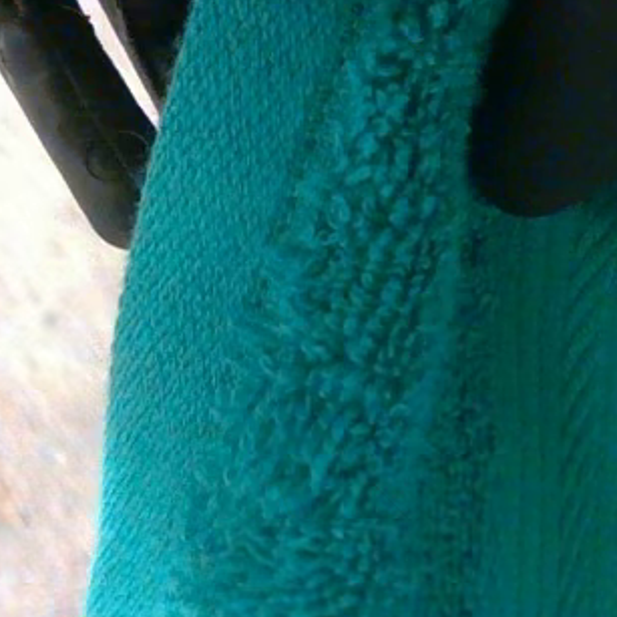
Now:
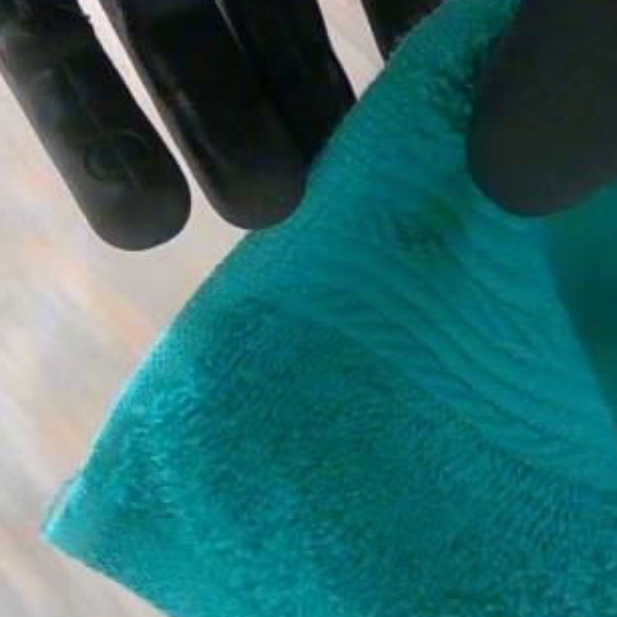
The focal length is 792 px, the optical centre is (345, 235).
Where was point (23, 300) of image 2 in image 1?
out of view
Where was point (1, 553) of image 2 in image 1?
out of view
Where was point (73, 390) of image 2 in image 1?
out of view
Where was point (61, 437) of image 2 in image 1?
out of view
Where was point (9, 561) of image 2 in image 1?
out of view
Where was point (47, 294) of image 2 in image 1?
out of view
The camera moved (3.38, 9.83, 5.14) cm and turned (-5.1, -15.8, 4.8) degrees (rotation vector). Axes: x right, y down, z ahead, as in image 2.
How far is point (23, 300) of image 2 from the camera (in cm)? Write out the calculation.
Same point in image 1: out of view, so can't triangulate
Depth by eye ≈ 62.7 cm
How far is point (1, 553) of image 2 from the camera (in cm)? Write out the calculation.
Same point in image 1: out of view, so can't triangulate
Depth by eye ≈ 59.8 cm
